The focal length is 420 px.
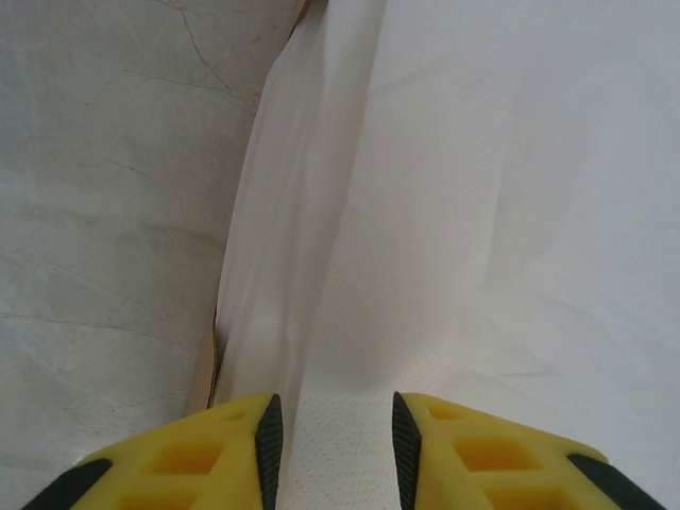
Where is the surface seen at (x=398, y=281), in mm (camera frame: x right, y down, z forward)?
(15, 6, 96)

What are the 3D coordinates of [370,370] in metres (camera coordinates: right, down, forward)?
(0.008, 0.027, 0.097)

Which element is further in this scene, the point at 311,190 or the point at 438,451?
the point at 311,190

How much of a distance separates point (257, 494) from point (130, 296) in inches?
3.57

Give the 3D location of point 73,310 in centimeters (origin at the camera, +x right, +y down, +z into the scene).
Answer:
(-8.3, 1.7, 13.1)

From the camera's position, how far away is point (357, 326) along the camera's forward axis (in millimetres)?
94

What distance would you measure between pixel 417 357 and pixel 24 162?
0.123 m

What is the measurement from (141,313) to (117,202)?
0.122 ft

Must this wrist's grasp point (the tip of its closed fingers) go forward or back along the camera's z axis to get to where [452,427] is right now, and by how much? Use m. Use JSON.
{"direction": "back", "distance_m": 0.021}

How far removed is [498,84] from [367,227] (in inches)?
1.87

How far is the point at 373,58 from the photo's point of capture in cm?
8.6

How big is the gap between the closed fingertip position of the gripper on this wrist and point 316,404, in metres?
0.005

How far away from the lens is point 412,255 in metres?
0.097

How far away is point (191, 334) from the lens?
145 millimetres

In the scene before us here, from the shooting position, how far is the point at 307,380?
0.303 ft

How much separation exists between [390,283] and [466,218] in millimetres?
25

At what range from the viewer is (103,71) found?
12.1 centimetres

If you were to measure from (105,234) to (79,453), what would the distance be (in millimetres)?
76

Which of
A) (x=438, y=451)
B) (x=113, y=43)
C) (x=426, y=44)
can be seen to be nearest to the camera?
(x=438, y=451)

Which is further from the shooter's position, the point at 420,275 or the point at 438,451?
the point at 420,275

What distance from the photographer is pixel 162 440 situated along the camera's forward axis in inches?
2.67

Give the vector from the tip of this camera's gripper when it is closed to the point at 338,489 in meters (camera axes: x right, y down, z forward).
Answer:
(0.000, 0.020, 0.006)

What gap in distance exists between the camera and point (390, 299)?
0.096 meters

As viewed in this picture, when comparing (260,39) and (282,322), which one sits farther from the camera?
(260,39)

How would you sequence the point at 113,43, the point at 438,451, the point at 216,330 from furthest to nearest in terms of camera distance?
1. the point at 216,330
2. the point at 113,43
3. the point at 438,451

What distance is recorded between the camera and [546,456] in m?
0.062

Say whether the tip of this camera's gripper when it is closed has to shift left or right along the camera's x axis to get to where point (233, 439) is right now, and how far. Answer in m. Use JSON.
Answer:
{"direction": "left", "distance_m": 0.017}
